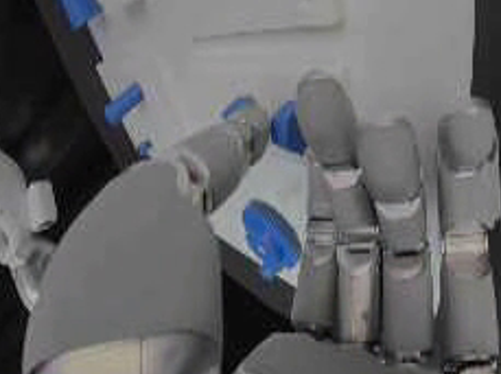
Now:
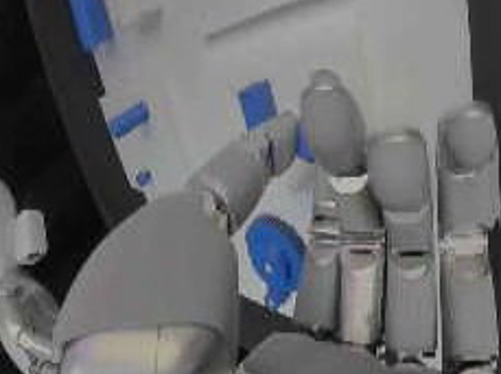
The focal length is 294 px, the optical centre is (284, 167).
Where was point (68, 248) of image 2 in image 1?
[83, 181]
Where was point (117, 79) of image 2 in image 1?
[110, 54]
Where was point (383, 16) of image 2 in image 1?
[375, 59]
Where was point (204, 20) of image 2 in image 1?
[187, 23]
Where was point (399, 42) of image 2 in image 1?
[390, 89]
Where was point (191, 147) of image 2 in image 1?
[187, 128]
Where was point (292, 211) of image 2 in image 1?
[283, 204]
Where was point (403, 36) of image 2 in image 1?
[396, 84]
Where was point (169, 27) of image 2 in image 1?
[155, 15]
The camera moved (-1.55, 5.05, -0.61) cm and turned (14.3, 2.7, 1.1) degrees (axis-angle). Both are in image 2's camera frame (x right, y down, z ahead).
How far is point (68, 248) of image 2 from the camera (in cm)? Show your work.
Match in image 1: (83, 181)
Lens distortion: too large to triangulate
Depth: about 88.8 cm
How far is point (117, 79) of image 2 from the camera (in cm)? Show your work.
Match in image 1: (110, 54)
Lens distortion: too large to triangulate
Depth: about 29.7 cm
